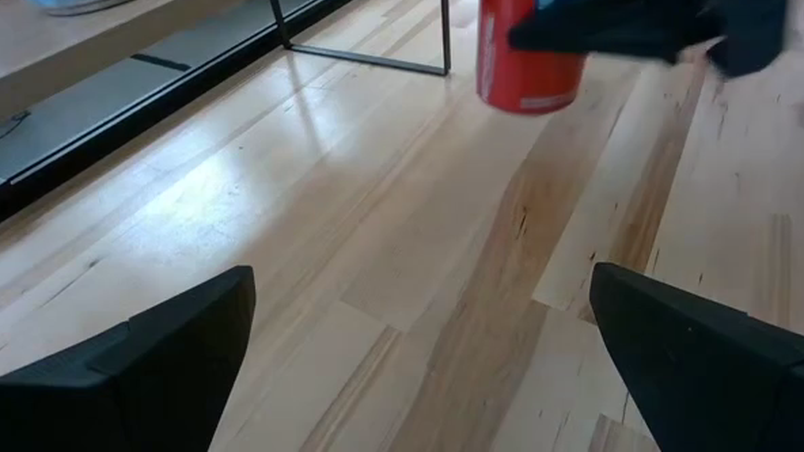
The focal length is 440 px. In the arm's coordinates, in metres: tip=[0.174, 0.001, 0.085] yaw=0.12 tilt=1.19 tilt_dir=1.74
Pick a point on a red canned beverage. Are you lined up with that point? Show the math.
Red canned beverage: at (526, 79)
Going straight down, the gripper lands at: (437, 445)
Gap right in the picture ≈ 0.069 m
Gap up in the picture ≈ 0.170 m
Picture right, in the arm's axes = (cos(yaw), sin(yaw)) = (cos(0.12), sin(0.12)) = (0.993, 0.120)
Picture up, in the arm's axes = (-sin(yaw), cos(yaw)) = (-0.120, 0.993)
Move = gap right × picture right + gap up × picture up = 0.069 × (0.993, 0.120) + 0.170 × (-0.120, 0.993) = (0.048, 0.177) m
Goal = tip + move = (0.174, 0.001) + (0.048, 0.177) = (0.222, 0.178) m
Length of the move = √(0.048² + 0.177²) = 0.183 m
Lined up (within 0.02 m)? 0.183 ≥ 0.02, so no
